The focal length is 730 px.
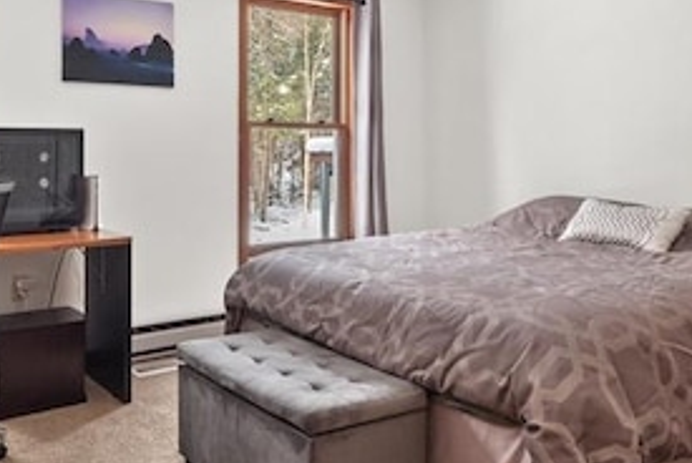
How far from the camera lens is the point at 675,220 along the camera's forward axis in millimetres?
3728

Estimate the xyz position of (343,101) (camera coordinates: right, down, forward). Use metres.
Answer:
(-0.04, -0.92, 5.10)

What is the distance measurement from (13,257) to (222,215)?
1317mm

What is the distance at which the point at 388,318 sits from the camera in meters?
2.58

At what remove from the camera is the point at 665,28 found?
4097mm

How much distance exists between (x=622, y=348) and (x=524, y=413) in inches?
15.2

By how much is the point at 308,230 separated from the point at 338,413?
296cm

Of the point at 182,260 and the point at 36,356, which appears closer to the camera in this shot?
the point at 36,356

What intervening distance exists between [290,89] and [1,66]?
1971 mm

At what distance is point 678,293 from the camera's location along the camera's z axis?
2709 millimetres

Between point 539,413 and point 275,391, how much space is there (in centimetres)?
75

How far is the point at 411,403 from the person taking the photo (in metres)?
2.34

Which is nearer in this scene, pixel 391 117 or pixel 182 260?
pixel 182 260

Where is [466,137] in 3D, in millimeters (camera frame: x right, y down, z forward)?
(809, -673, 5166)

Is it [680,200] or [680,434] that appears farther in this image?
[680,200]

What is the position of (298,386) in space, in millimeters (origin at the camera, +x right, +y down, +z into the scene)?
(-162, 471, 2319)

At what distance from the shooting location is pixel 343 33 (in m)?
5.03

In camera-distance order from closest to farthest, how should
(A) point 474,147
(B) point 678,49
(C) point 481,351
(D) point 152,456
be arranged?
(C) point 481,351 → (D) point 152,456 → (B) point 678,49 → (A) point 474,147

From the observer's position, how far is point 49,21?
3561 millimetres

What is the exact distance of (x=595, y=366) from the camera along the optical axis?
7.21 feet

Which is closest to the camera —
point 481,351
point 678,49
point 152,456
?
point 481,351

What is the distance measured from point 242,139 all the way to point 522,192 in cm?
182

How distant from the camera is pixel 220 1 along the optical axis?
4.25 m
